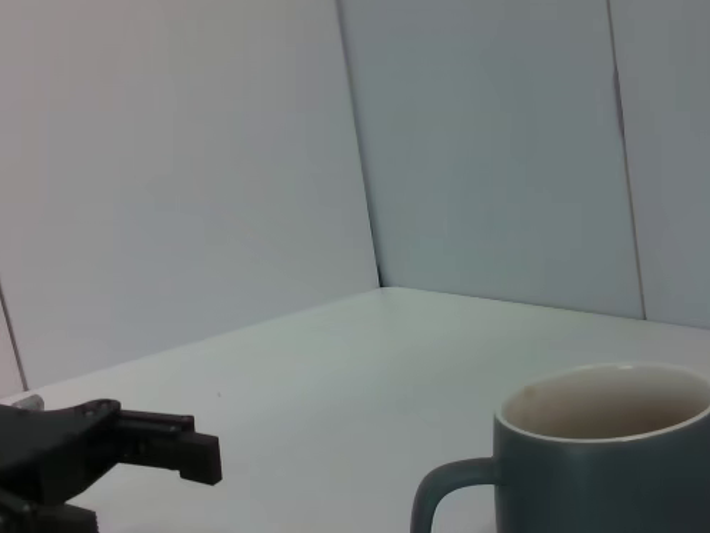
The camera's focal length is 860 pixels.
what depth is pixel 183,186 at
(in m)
I'd estimate 0.893 m.
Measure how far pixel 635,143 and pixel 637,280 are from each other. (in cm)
That's roughly 11.1 cm.
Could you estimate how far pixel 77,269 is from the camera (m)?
I'd say 0.846 m.
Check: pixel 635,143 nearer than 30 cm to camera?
No
